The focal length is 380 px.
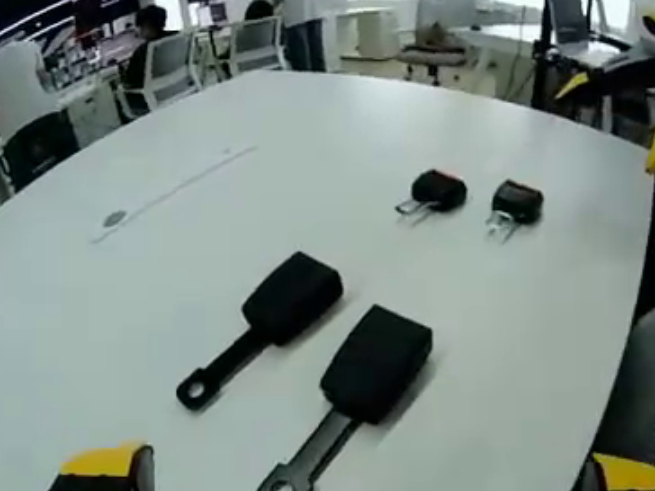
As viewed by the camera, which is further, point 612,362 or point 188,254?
point 188,254

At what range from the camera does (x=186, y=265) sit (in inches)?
14.36

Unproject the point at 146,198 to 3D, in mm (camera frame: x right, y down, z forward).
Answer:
(-256, -69, 494)

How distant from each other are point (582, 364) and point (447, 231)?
18.5 centimetres

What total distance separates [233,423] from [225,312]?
0.106 m

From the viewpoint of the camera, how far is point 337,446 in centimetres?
20.9

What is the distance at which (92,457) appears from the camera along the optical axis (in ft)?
0.248

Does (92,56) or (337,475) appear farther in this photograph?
(92,56)

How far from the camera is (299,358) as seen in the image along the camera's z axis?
0.266 m

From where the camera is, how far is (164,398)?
245mm

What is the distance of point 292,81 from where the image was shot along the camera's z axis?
0.916m

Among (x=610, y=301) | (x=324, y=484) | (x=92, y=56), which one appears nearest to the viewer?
(x=324, y=484)

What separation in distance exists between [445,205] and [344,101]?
0.431 m

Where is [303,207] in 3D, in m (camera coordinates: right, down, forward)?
(-0.027, -0.042, 0.422)

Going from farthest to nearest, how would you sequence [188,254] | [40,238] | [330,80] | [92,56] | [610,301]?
[92,56], [330,80], [40,238], [188,254], [610,301]

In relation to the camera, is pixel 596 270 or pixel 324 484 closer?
pixel 324 484

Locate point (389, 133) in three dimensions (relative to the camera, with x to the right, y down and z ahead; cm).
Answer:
(9.4, -17.5, 57.2)

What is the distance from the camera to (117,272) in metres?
0.363

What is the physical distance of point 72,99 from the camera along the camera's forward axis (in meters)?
1.860

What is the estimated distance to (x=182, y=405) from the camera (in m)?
0.240

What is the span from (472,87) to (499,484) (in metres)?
2.871

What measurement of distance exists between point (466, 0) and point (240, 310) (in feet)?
12.077

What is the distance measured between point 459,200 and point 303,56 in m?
3.307
